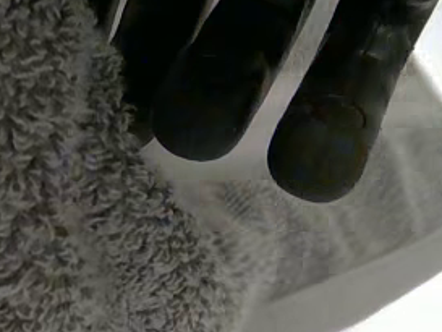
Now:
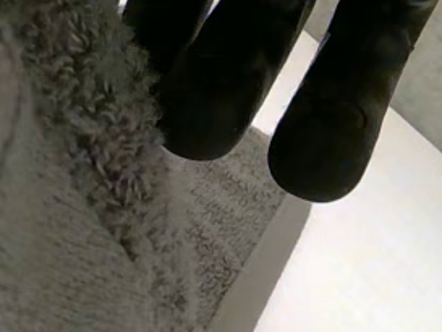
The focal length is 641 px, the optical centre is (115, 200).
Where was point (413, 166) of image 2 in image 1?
out of view
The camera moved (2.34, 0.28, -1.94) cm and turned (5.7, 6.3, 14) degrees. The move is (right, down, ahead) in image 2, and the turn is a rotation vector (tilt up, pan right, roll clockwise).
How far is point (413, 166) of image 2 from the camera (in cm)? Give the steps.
In image 1: out of view, so can't triangulate
Estimated depth ~ 51.9 cm
